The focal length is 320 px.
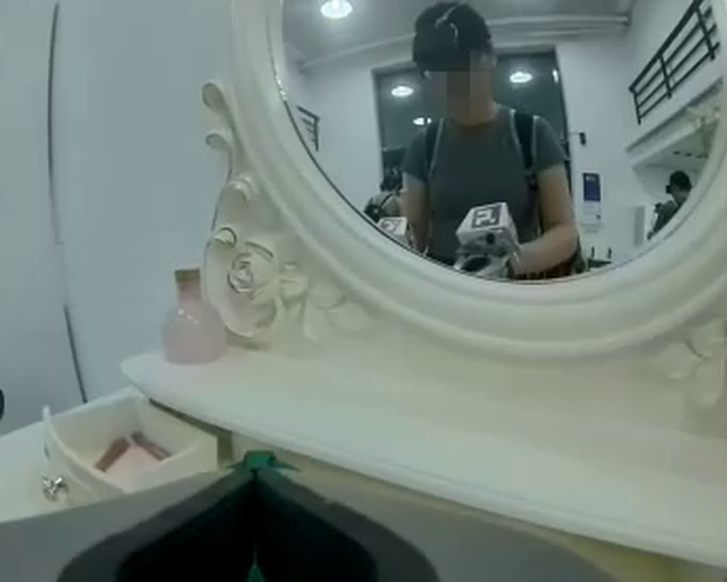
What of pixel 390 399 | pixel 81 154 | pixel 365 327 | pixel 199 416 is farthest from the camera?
pixel 81 154

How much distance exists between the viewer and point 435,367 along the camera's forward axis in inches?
11.12

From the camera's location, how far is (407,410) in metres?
0.251

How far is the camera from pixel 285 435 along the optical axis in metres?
0.204

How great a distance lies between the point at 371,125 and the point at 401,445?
0.279 m

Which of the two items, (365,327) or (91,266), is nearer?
(365,327)

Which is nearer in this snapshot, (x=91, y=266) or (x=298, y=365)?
(x=298, y=365)

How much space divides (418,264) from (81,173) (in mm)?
793

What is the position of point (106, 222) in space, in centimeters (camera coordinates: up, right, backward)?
(16.0, -52.4, -51.5)

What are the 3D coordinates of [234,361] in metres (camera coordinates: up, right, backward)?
(-0.078, -0.137, -0.320)

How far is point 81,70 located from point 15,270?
22.96 inches

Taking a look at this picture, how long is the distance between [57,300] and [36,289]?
0.240 feet

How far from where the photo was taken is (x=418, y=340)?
0.285 meters

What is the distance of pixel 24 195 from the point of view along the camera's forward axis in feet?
1.768

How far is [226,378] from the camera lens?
279mm

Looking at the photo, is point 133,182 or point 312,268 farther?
point 133,182

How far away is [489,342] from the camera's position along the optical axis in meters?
0.253

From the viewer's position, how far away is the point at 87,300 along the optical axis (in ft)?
1.979

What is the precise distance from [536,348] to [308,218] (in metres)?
0.216

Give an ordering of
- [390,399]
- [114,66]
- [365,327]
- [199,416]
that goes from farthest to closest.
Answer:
[114,66]
[365,327]
[390,399]
[199,416]

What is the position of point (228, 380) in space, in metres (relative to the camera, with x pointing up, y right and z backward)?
(-0.086, -0.125, -0.274)

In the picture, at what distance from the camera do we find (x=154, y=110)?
41.6 centimetres

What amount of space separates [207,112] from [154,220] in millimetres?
233
